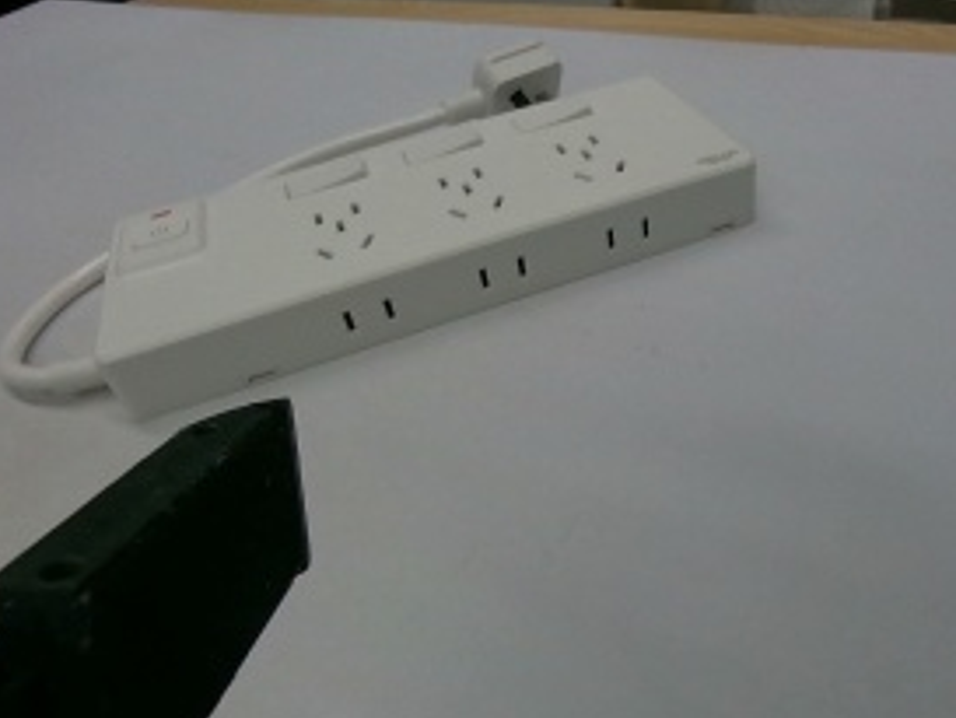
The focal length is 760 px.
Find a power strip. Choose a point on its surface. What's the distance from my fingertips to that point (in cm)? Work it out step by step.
Where the fingertips would meet: at (643, 418), depth ≈ 11.2 cm
Power strip: at (278, 274), depth ≈ 23.4 cm
Ahead = object depth - fingertip depth = 23.4 - 11.2 = 12.2 cm
Right of the fingertips ≈ -10.3 cm
Down from the fingertips ≈ -3.7 cm
Distance = sqrt(ahead^2 + right^2 + down^2) = sqrt(12.2^2 + (-10.3)^2 + (-3.7)^2) = 16.4 cm
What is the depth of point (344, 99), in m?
0.392
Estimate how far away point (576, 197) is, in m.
0.248
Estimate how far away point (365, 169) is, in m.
0.275
